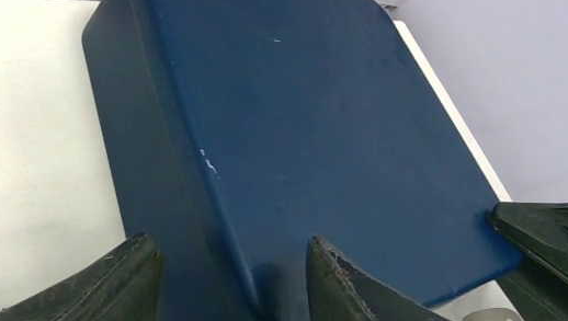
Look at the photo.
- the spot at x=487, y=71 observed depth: 58.7 centimetres
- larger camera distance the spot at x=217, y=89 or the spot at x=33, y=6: the spot at x=33, y=6
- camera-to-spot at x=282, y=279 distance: 14.1 centimetres
